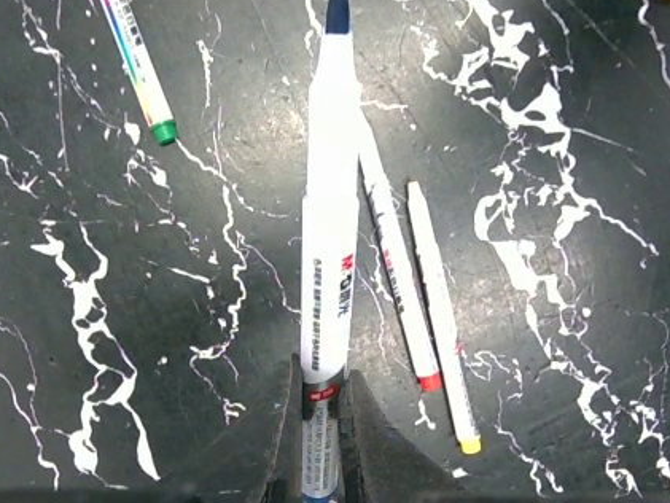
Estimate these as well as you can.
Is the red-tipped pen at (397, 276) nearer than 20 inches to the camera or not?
yes
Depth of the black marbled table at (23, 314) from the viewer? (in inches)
10.7
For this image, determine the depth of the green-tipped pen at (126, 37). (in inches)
10.2
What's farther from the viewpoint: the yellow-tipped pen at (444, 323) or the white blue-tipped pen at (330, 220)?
yellow-tipped pen
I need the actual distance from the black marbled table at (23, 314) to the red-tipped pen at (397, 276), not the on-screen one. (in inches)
6.6
